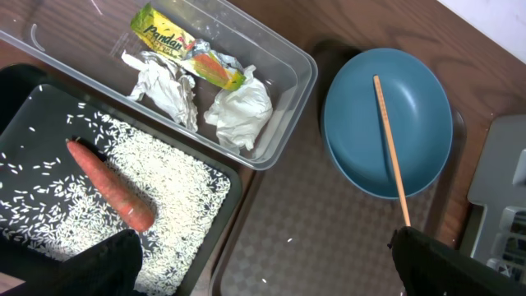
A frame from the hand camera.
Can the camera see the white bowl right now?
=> No
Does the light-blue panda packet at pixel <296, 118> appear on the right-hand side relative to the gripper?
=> Not found
Give the pixel coordinates of a black tray.
=> <34, 115>
